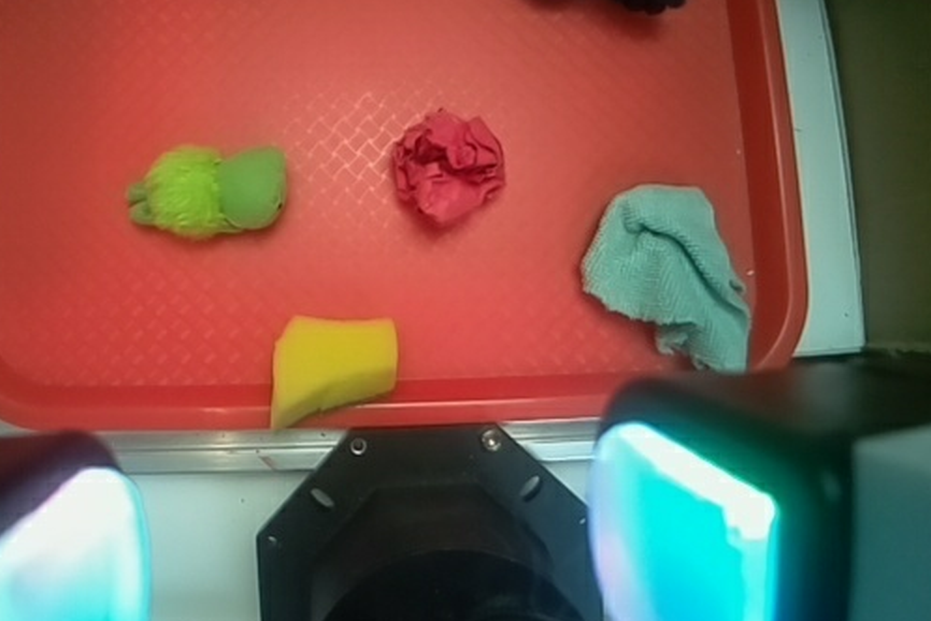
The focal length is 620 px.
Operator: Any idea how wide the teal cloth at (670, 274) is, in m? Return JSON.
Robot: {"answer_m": 0.071}
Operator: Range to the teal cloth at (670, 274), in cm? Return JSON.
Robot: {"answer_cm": 27.7}
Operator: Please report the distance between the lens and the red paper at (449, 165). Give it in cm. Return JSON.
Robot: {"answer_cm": 26.2}
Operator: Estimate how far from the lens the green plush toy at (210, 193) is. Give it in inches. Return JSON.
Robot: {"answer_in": 10.9}
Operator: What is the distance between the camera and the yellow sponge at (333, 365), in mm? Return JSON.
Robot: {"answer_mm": 273}
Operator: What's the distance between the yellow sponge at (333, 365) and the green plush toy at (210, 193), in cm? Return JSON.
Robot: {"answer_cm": 9.4}
